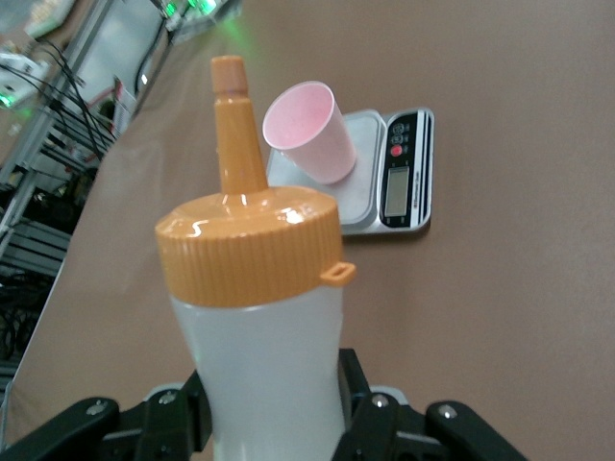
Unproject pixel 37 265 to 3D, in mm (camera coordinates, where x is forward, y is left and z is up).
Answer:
(1274, 941, -116)

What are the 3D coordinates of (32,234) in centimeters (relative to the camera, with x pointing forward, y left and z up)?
(126.0, 95.0, -0.9)

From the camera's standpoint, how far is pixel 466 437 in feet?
0.314

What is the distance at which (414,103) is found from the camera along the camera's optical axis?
1.437 ft

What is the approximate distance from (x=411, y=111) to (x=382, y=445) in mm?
383

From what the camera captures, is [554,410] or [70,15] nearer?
[554,410]

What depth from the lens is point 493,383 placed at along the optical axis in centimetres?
29.1

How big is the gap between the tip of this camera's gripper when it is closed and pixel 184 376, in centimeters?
33.1

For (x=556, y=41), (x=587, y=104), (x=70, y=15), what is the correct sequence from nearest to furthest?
(x=587, y=104)
(x=556, y=41)
(x=70, y=15)

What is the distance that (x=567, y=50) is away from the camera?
37.2 cm

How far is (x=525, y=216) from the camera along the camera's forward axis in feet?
1.077

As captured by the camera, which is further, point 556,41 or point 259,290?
point 556,41

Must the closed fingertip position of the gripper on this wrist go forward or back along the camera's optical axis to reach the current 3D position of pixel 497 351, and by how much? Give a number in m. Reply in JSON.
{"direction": "forward", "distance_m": 0.134}

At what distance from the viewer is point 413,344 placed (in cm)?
33.2

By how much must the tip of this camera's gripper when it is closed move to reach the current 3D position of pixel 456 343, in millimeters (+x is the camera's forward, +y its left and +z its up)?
(151, -136, -35)

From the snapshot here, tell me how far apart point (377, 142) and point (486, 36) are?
0.616 ft

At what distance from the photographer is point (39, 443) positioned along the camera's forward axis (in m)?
0.095

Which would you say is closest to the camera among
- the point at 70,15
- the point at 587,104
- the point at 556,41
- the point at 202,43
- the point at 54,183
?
the point at 587,104

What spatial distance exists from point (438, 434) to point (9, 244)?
4.910 feet

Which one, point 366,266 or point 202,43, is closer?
point 366,266

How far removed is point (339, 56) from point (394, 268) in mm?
342

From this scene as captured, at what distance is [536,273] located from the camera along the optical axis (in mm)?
307

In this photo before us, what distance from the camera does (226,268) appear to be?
3.79 inches

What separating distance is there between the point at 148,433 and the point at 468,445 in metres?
0.082

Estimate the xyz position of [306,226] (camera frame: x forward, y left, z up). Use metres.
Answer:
(0.099, 0.001, 0.002)

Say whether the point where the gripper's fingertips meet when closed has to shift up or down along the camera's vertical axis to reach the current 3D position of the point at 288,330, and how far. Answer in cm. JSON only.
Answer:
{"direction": "up", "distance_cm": 3.1}

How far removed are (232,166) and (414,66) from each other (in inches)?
17.07
